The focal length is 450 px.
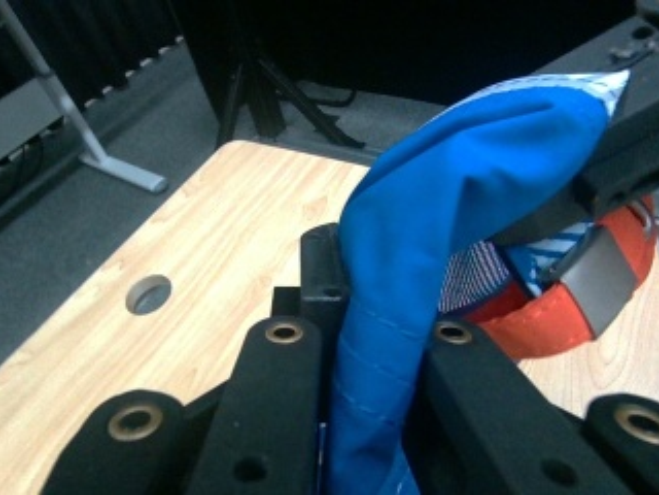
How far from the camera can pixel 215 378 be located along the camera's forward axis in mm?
373

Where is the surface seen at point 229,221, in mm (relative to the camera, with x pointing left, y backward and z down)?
(113, -500, -29)

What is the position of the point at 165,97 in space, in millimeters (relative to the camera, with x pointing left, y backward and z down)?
(759, -2021, -692)

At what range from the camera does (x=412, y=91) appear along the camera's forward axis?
1536 millimetres

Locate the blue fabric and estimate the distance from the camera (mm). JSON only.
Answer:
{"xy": [470, 176], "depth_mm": 66}

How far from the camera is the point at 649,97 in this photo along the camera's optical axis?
68 millimetres

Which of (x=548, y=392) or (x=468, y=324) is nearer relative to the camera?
(x=468, y=324)

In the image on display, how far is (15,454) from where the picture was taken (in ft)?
1.16

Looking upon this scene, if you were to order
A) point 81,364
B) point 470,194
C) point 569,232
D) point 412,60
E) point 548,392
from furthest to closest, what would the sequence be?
point 412,60, point 81,364, point 548,392, point 569,232, point 470,194

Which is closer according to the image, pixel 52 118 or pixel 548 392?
pixel 548 392

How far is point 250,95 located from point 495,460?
159.0cm

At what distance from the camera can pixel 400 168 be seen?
71mm

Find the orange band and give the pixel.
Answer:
(575, 310)

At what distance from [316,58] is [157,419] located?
1.73m

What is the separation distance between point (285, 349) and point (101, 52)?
2415 millimetres

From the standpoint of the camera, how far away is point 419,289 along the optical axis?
6.9cm

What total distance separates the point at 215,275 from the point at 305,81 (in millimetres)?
1580

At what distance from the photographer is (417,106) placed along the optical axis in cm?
163.5

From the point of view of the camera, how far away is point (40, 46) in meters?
1.79
